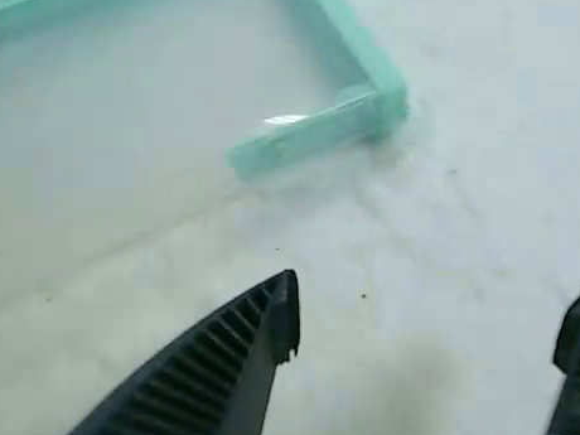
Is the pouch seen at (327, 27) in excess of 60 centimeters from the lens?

no

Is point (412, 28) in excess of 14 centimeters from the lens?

yes

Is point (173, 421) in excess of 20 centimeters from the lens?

no

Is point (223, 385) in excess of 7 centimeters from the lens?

yes

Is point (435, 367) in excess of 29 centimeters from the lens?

no

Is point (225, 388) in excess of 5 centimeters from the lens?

yes

